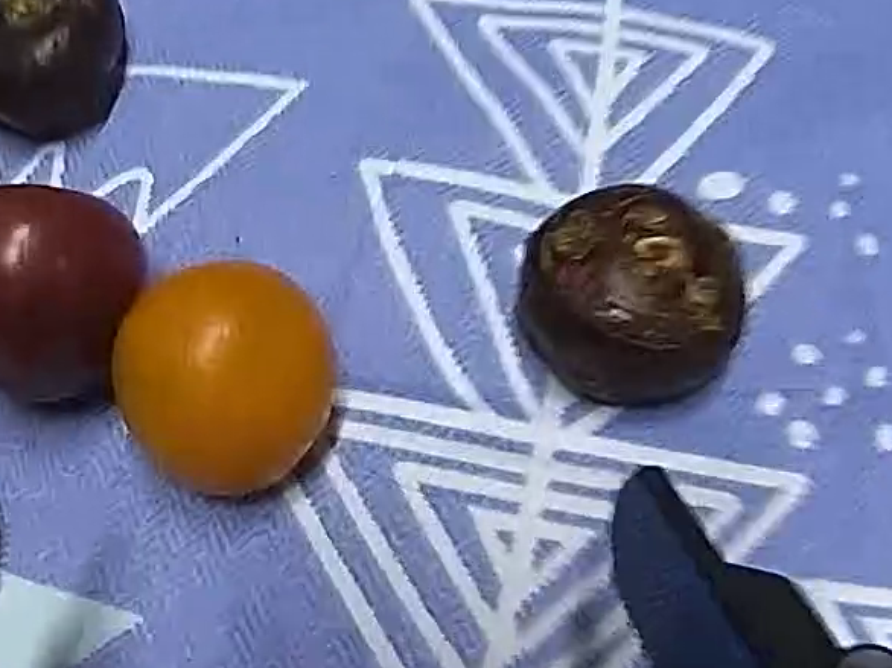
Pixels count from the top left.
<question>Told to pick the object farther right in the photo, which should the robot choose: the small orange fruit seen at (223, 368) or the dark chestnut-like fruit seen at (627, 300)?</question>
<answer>the dark chestnut-like fruit</answer>
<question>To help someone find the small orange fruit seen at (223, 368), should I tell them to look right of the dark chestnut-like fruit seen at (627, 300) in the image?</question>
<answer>no</answer>
